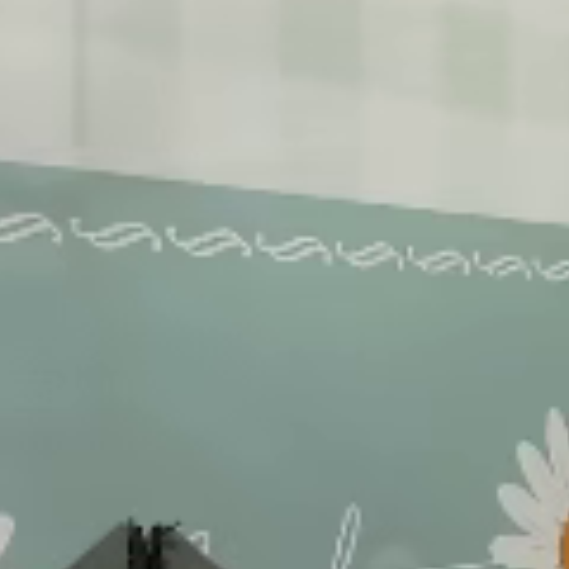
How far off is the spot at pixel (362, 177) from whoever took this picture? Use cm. 41.5 cm
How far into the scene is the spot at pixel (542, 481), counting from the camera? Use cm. 45.9 cm
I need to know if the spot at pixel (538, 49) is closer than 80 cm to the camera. yes
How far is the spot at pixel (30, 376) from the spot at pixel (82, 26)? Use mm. 108 mm
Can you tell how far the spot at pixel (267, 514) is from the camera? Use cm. 37.1 cm
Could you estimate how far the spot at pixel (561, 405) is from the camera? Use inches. 18.5 in
